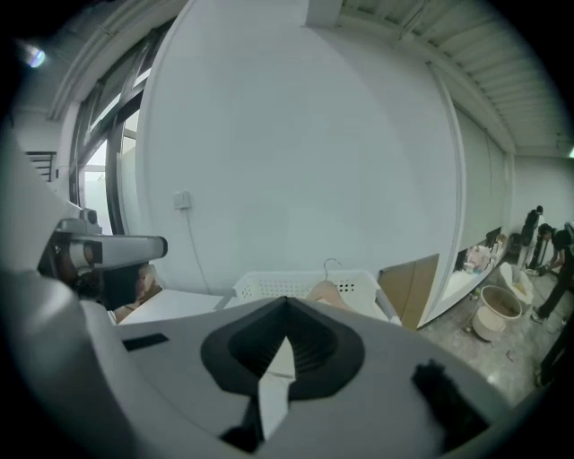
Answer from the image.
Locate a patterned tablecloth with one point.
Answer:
I can't find the patterned tablecloth in this picture.
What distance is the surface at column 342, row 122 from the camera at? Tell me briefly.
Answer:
About 52.7 centimetres from the camera.
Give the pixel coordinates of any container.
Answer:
column 268, row 285
